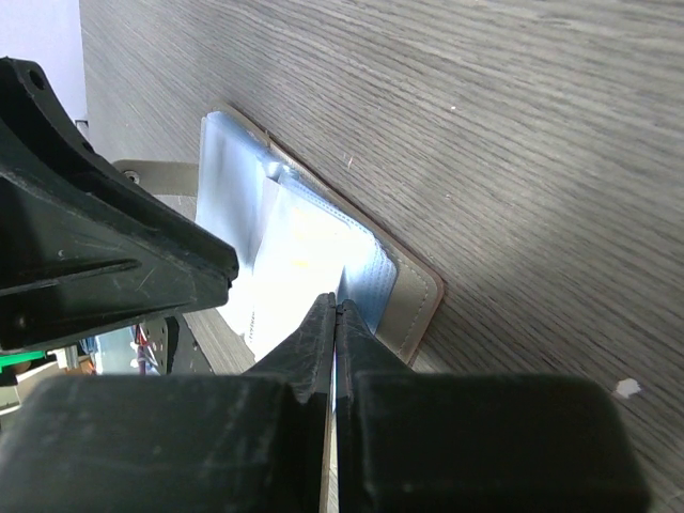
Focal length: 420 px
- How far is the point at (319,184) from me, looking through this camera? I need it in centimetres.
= 15.9
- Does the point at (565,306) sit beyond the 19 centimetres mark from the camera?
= No
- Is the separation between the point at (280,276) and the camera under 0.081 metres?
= No
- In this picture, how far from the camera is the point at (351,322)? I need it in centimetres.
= 11.4
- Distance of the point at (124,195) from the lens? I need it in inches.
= 6.8
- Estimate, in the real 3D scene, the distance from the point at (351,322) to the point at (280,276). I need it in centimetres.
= 6.7
